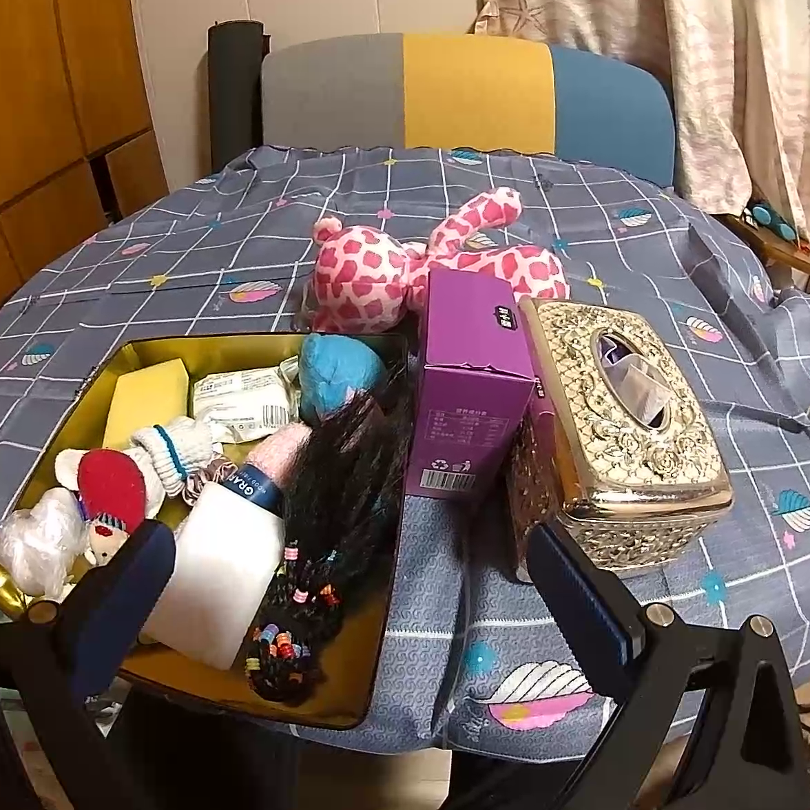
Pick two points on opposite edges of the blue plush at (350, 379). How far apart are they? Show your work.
Physical span ~ 5.9 cm
Edge pixels: (298, 379), (381, 379)
Span in the image = 381 - 298 = 83 px
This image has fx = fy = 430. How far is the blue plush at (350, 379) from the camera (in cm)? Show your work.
Depth = focal length * physical span / span in the image = 430 * 5.9 / 83 = 30.6 cm
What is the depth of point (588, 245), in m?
0.609
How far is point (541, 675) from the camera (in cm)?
18.6
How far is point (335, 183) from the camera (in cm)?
76.1
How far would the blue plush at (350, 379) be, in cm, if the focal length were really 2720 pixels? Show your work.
Depth = focal length * physical span / span in the image = 2720 * 5.9 / 83 = 193.3 cm
